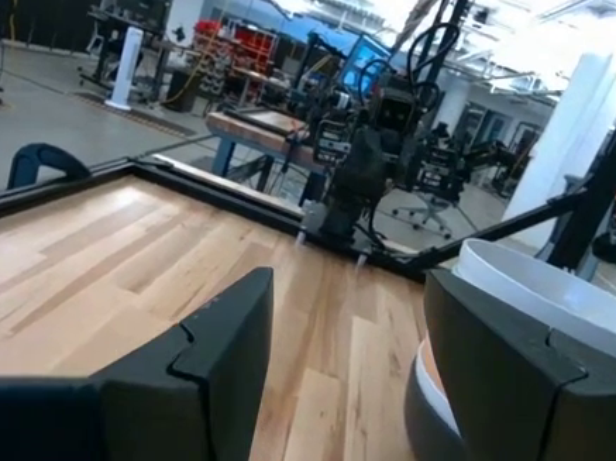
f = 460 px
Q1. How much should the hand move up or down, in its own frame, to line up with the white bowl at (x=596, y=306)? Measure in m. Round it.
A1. 0.14 m down

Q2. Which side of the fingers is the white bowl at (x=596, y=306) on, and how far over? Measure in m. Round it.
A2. 0.21 m to the right

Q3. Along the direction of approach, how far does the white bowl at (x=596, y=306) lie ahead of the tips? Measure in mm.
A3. About 215 mm

